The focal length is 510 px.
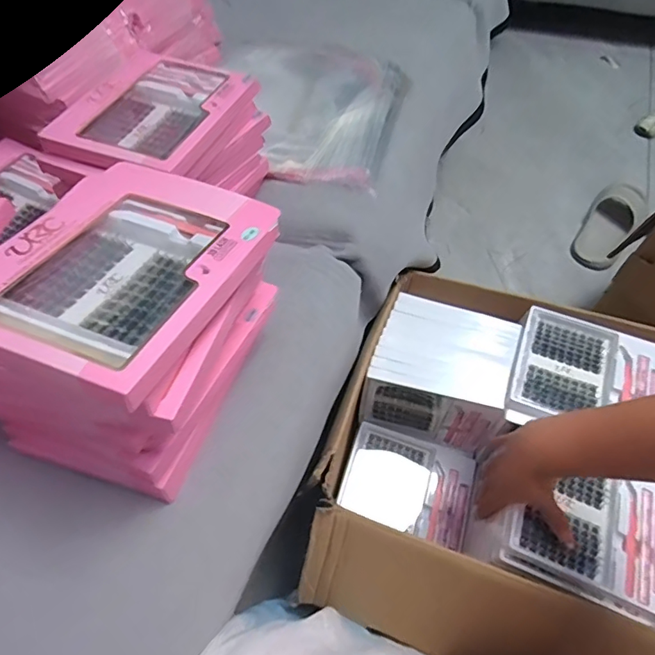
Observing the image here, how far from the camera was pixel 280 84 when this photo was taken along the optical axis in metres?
0.867

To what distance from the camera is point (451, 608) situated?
55.5 centimetres

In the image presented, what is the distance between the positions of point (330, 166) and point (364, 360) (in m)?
0.262

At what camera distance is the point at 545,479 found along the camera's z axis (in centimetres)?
49.3

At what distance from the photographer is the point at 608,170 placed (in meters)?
1.389

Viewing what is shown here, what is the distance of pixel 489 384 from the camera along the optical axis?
0.647 metres

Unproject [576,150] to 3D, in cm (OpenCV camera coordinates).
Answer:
(71.6, -50.9, 145.5)

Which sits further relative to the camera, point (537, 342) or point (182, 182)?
point (537, 342)

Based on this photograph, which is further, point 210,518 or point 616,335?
point 616,335

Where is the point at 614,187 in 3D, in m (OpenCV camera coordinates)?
(0.753, -0.368, 1.329)

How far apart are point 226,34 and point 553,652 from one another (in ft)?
3.476

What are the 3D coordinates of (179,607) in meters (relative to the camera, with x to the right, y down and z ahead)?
(-0.127, 0.240, 0.435)

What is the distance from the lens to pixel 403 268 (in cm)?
70.3

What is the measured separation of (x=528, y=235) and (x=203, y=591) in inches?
43.94

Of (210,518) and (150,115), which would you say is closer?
(210,518)

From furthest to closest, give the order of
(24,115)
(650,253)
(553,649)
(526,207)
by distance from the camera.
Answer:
(526,207) → (650,253) → (24,115) → (553,649)

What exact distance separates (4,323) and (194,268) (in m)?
0.121

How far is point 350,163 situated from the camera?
0.671 metres

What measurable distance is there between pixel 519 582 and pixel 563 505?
110 mm

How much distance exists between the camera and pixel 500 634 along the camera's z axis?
55.3cm

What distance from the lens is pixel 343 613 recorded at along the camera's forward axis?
23.57 inches

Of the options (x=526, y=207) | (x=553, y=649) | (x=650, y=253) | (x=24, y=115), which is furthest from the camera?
(x=526, y=207)

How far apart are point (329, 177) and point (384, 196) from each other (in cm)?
7.6
